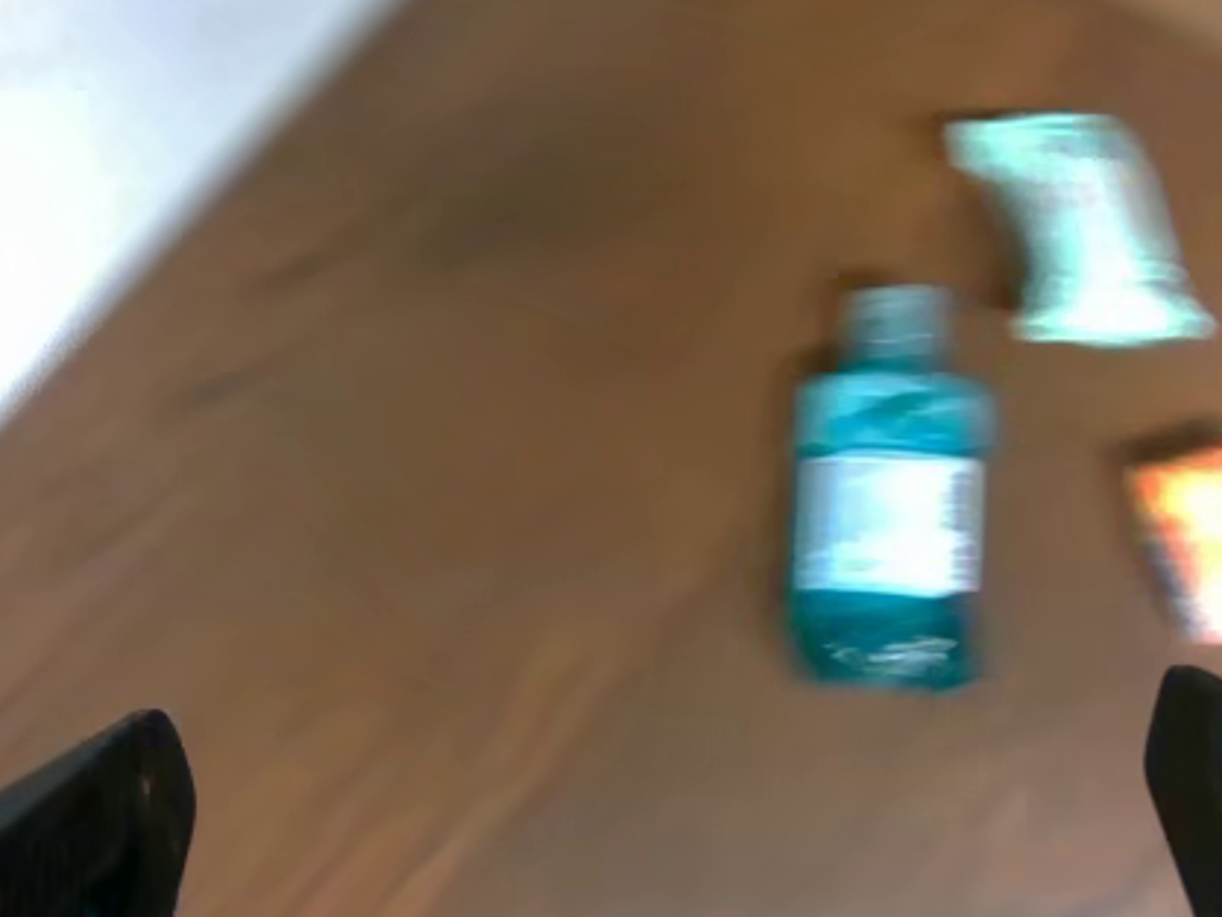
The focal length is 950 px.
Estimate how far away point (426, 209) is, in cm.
52.2
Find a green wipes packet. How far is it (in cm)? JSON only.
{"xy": [1056, 162], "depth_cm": 45.9}
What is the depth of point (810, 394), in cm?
46.1
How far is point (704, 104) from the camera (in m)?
0.515
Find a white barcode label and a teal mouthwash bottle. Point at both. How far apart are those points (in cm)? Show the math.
White barcode label: pixel (889, 502), depth ≈ 41.2 cm
Teal mouthwash bottle: pixel (895, 420), depth ≈ 42.9 cm
Difference across the image ≈ 3.6 cm
Depth difference = 42.9 - 41.2 = 1.7 cm
Straight-line distance = √(difference across the image² + depth difference²) = √(3.6² + 1.7²) = 4.0 cm
